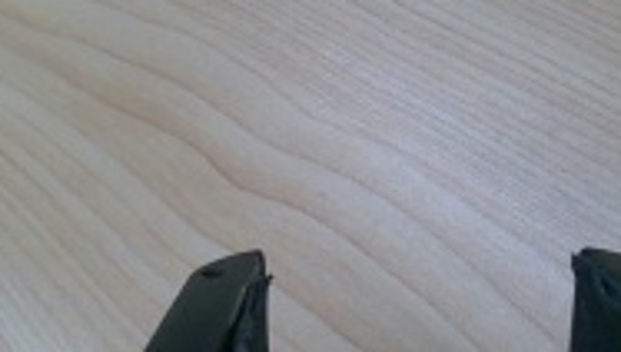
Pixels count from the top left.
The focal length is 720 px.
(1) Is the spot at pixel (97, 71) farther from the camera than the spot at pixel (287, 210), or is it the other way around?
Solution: The spot at pixel (97, 71).
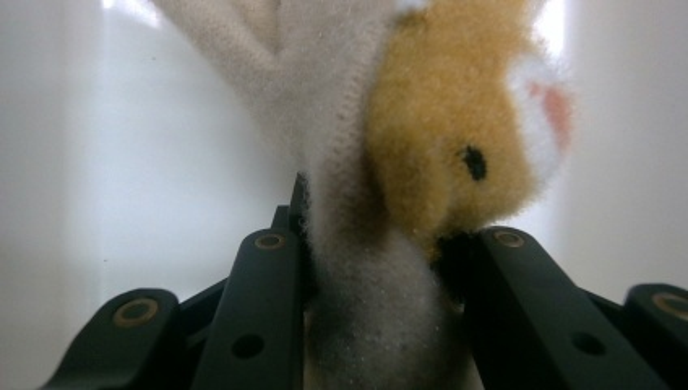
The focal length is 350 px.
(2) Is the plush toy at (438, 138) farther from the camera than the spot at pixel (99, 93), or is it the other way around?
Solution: The spot at pixel (99, 93).
